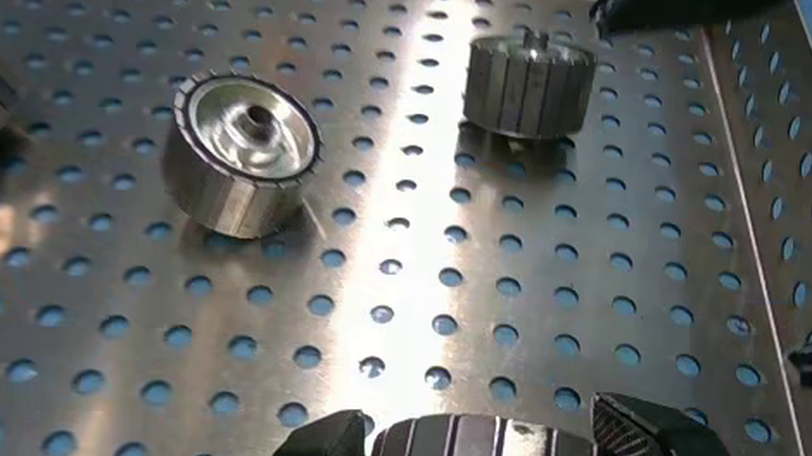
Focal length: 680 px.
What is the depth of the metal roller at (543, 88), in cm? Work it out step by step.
Actual size ≈ 3.9 cm
Endpoints: (468, 73), (589, 97)
Size in pixels = √((589 − 468)² + (97 − 73)²) = 123 px
Distance = focal length × actual size ÷ size in pixels = 680 × 3.9 ÷ 123 = 21.6 cm
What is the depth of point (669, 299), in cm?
20.8
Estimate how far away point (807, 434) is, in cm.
18.5
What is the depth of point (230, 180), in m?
0.182
